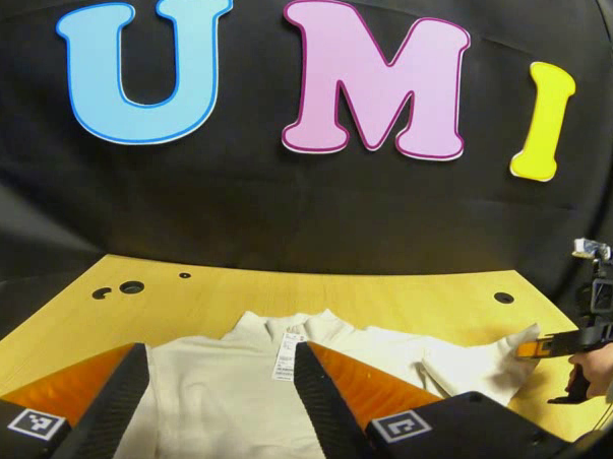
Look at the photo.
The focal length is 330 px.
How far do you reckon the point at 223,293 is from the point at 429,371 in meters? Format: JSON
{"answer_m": 0.415}
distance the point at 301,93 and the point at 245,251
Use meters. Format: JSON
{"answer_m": 0.372}
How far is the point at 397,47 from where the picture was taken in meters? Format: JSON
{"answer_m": 0.465}
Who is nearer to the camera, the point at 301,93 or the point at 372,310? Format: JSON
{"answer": "point at 301,93"}
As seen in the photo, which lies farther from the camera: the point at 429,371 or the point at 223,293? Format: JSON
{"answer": "point at 223,293"}
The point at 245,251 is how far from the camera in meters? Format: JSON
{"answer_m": 0.668}
